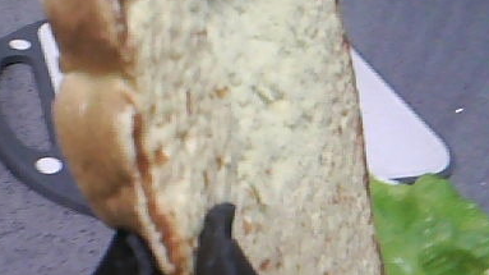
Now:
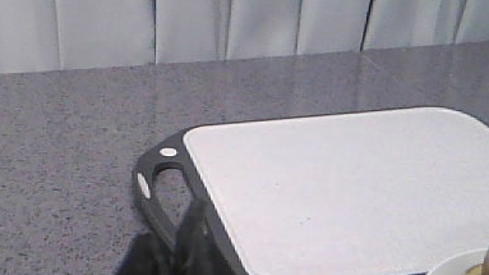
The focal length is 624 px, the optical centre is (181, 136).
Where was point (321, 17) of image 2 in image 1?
out of view
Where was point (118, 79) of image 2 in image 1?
out of view
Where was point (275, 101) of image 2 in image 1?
out of view
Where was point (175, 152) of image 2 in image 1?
[28, 45]
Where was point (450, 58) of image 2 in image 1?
out of view
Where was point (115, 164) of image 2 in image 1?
out of view
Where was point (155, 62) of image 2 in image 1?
out of view
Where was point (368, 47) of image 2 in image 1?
out of view
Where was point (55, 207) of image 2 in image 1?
out of view
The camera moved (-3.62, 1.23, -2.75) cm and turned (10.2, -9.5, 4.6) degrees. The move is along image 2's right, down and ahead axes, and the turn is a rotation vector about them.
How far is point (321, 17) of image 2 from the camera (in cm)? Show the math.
In image 1: out of view, so can't triangulate
Depth by eye ~ 79.4 cm
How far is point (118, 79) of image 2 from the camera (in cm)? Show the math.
In image 1: out of view, so can't triangulate
Depth by eye ~ 72.6 cm
